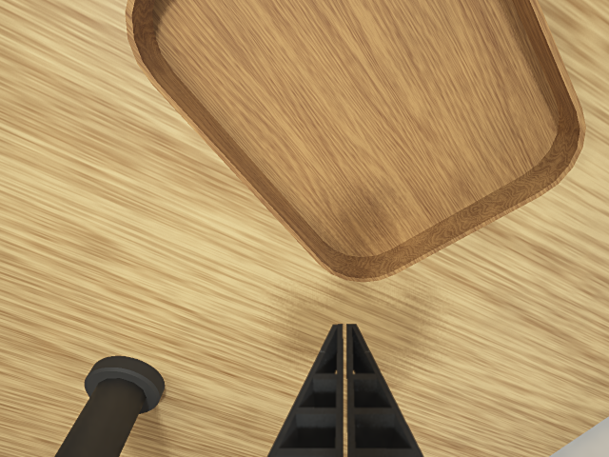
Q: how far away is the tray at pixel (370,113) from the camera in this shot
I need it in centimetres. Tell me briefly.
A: About 32.7 centimeters.
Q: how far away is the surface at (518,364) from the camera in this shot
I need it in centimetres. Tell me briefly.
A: About 47.0 centimeters.
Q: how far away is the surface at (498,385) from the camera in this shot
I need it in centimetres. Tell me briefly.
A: About 49.2 centimeters.
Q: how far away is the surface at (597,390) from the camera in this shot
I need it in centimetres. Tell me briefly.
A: About 48.5 centimeters.
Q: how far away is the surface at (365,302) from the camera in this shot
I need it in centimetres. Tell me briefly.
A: About 43.7 centimeters.
